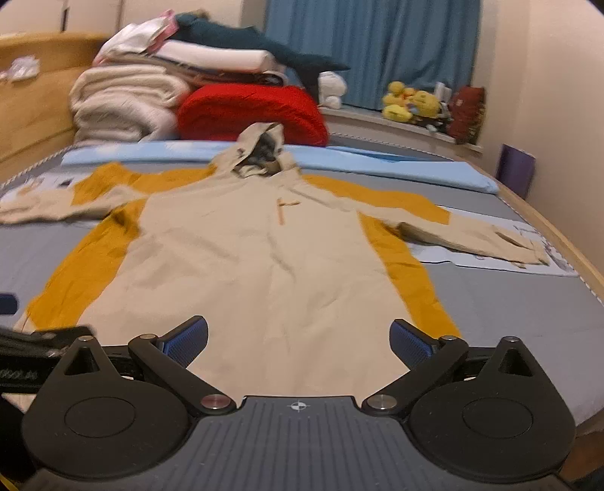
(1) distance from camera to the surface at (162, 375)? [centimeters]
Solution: It's about 6.4 centimeters away.
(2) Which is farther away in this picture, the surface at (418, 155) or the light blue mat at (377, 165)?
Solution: It's the surface at (418, 155).
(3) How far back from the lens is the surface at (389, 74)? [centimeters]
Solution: Somewhere near 177.0 centimeters.
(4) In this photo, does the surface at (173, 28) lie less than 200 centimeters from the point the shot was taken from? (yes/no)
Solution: yes
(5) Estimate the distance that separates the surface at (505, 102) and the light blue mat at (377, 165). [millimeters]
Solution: Straight line: 1095 millimeters.
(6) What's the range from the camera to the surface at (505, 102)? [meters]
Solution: Roughly 1.152 meters.
